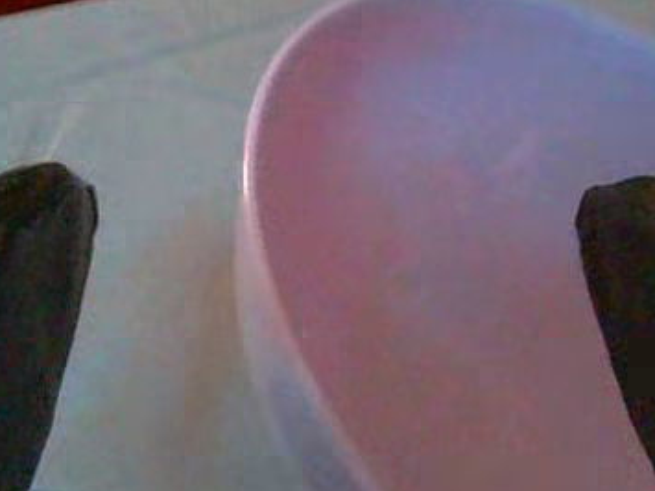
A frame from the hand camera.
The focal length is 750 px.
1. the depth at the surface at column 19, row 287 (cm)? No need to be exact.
7 cm
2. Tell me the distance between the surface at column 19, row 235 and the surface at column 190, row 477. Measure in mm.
77 mm
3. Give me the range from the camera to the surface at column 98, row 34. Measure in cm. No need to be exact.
19 cm
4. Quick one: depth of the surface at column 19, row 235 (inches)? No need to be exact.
3 in
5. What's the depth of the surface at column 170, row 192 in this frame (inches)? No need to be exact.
7 in
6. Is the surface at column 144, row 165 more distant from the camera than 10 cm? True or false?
True
